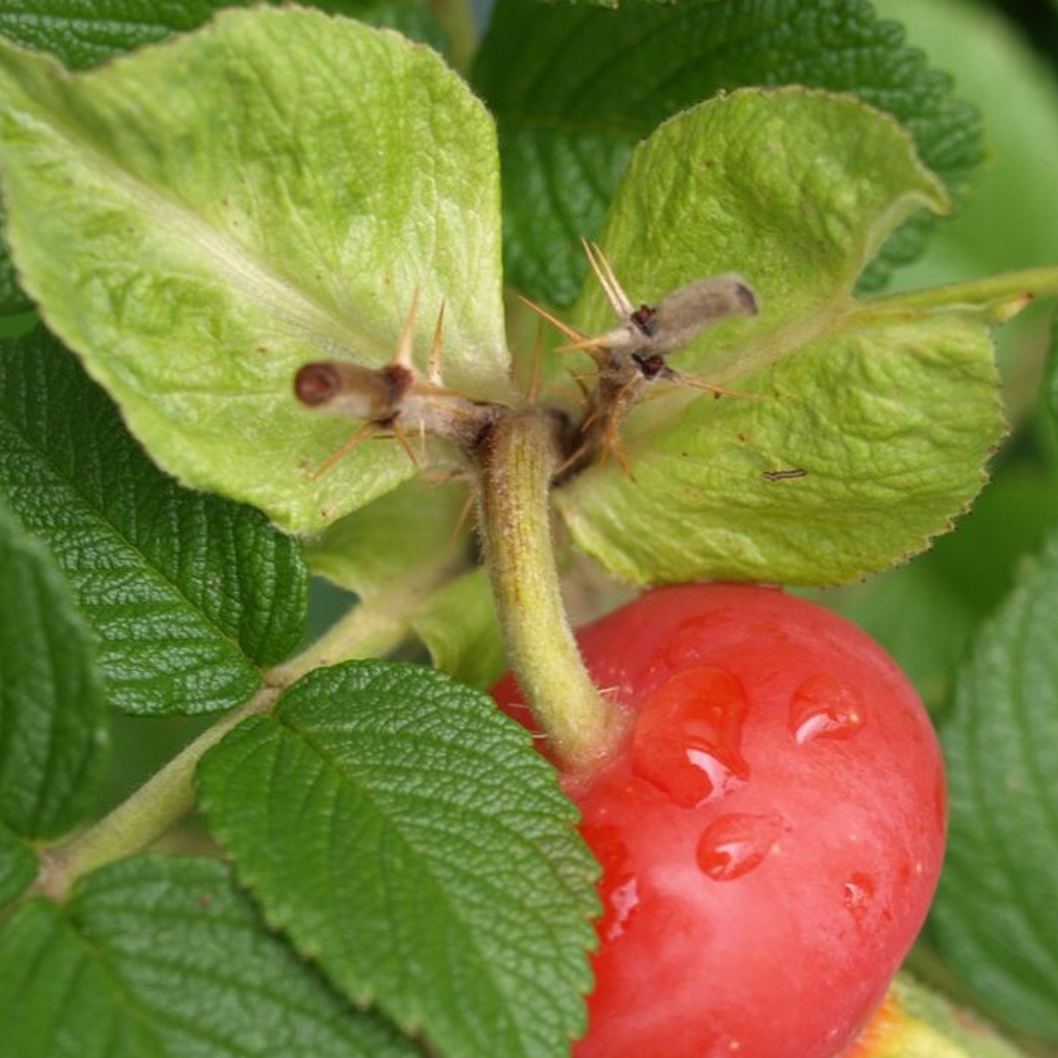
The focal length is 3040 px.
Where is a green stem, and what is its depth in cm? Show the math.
Pixel: (537, 586)
Edges: (501, 414), (576, 768)
Span in pixels = sqrt((576 - 501)**2 + (768 - 414)**2) = 362 px
True span ~ 1.6 cm
Distance = focal length * true span / span in pixels = 3040 * 1.6 / 362 = 13.4 cm
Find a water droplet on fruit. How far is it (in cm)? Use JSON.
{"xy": [692, 735], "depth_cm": 13.0}
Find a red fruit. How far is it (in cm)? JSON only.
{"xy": [744, 858], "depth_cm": 12.8}
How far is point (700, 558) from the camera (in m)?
0.140
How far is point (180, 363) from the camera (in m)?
0.127
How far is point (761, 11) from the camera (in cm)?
14.5
